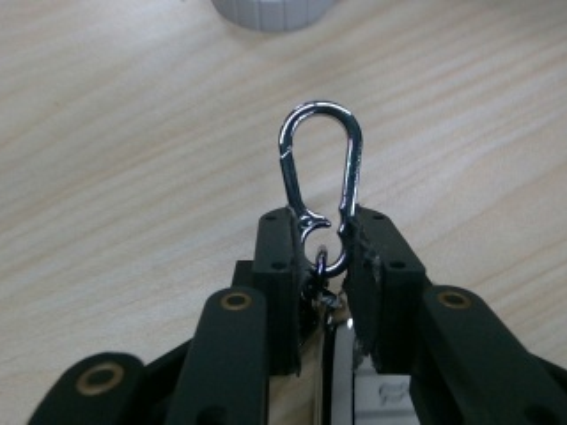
From the camera, how far is the silver carabiner at (319,174)?
Answer: 140 mm.
What's the depth of the spot at (257,110) in this frame?
Answer: 151 mm.
From the camera, how far is the spot at (257,73)?
Answer: 157 mm.
In three-dimensional space, how far apart are the spot at (220,254) and the silver carabiner at (319,174)?
Answer: 45 mm.
What distance is the spot at (220,254) from the camera at?
Answer: 132 mm.
Work out how far the spot at (48,231) is from the camera's viewpoint.
Answer: 138 mm.
distance the spot at (415,133) and the spot at (48,231)
Answer: 138 mm.
Determine whether the spot at (185,300) is located at a distance greater than 310 mm from the camera. (Y/N)
Answer: N.
